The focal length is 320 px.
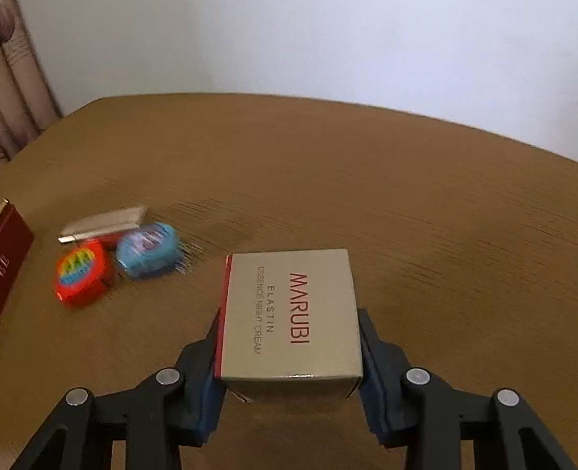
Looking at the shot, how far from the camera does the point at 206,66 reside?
395 mm

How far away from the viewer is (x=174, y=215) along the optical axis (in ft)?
0.733

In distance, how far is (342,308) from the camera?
3.55 inches

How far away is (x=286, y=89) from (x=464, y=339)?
1.120 feet

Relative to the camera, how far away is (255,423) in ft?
0.394

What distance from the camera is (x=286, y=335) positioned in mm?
85

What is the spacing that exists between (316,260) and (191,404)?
0.058 m

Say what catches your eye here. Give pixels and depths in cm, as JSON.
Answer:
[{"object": "cream box", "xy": [292, 313], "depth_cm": 8.9}]

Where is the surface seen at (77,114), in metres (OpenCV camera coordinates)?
(-0.442, -0.250, 0.512)

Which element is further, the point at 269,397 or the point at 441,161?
the point at 441,161

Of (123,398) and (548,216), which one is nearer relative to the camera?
(123,398)

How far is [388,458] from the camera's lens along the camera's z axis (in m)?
0.101

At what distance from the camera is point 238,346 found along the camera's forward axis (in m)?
0.083

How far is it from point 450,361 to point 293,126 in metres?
0.242

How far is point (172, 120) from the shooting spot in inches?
13.92

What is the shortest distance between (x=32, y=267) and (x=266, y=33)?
0.351 meters

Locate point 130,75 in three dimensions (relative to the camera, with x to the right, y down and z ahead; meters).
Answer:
(-0.298, -0.299, 0.481)

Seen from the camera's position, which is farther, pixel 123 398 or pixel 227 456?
pixel 227 456
